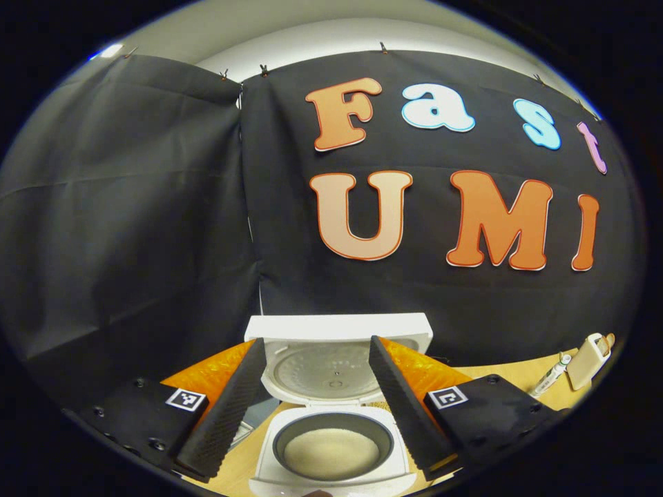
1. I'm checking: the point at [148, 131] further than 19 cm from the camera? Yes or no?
yes
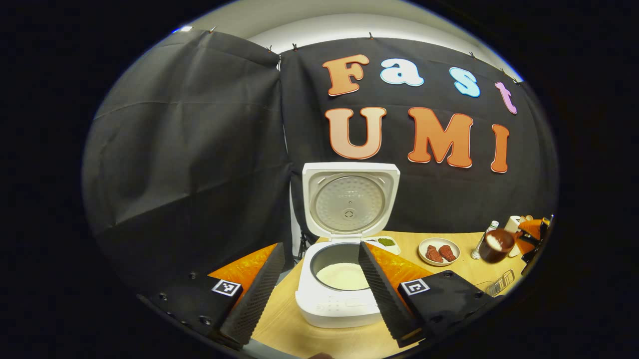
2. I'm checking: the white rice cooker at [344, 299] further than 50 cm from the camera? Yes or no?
no
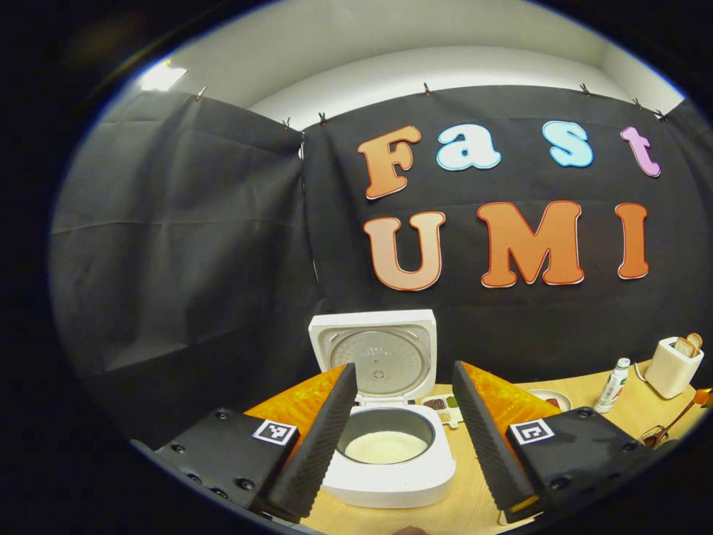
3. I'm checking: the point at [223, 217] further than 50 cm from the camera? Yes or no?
yes
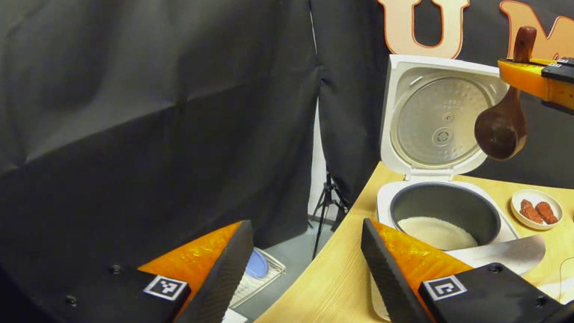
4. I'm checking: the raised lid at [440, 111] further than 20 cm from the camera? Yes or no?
yes
